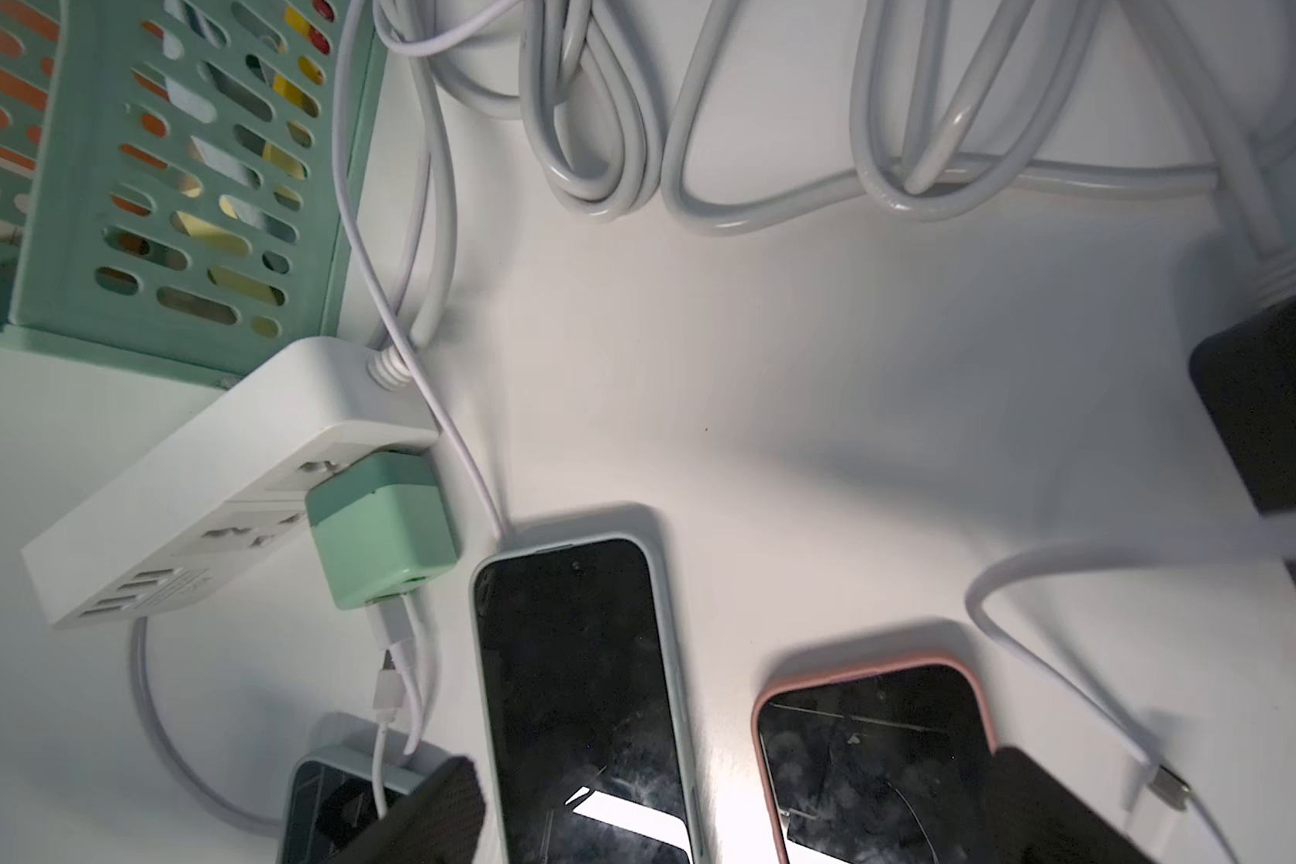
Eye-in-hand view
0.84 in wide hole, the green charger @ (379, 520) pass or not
no
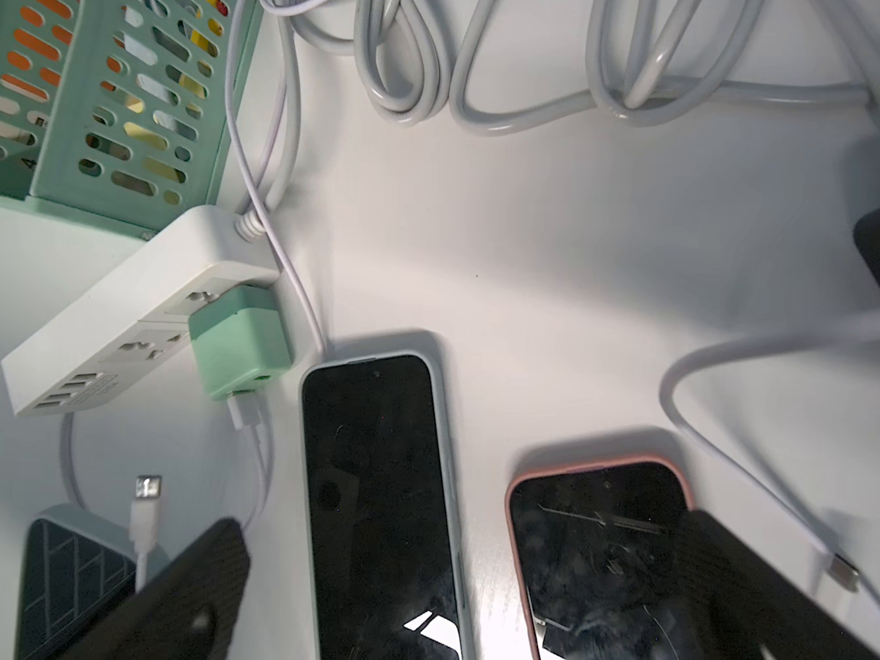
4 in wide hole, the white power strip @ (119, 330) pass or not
yes
